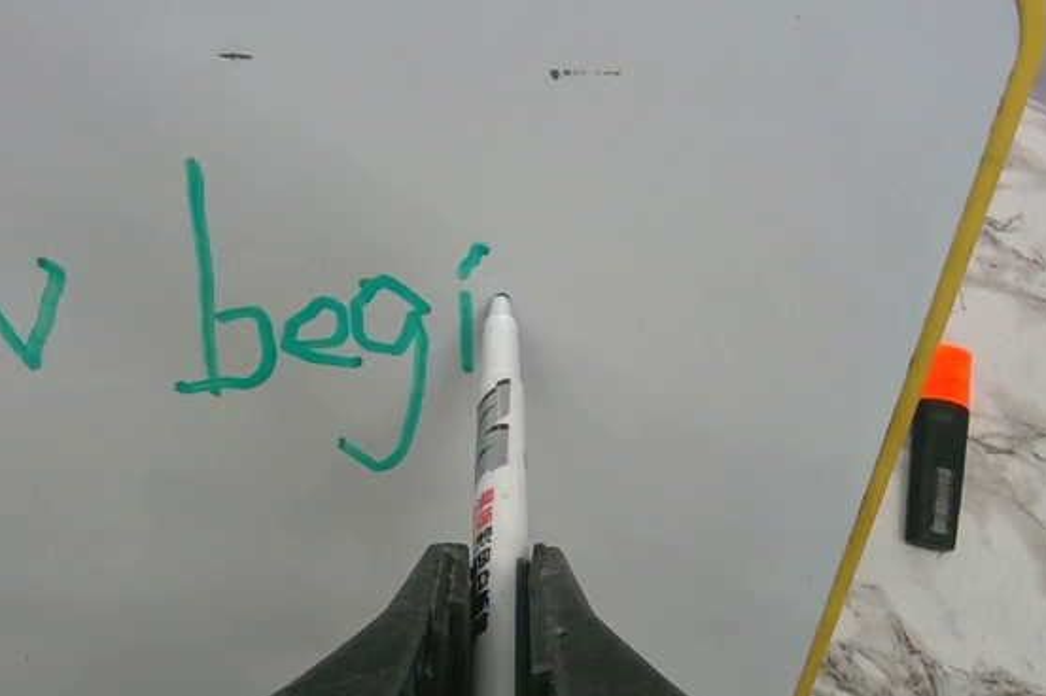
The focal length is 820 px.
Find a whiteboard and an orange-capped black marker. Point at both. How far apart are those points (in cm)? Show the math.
Whiteboard: at (190, 193), depth ≈ 17.1 cm
Orange-capped black marker: at (937, 464), depth ≈ 39.9 cm
Difference across the image ≈ 27.4 cm
Depth difference = 39.9 - 17.1 = 22.8 cm
Total distance = sqrt(difference across the image^2 + depth difference^2) = sqrt(27.4^2 + 22.8^2) = 35.6 cm
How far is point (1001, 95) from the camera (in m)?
0.187
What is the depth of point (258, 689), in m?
0.257
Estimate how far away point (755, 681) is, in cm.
30.4
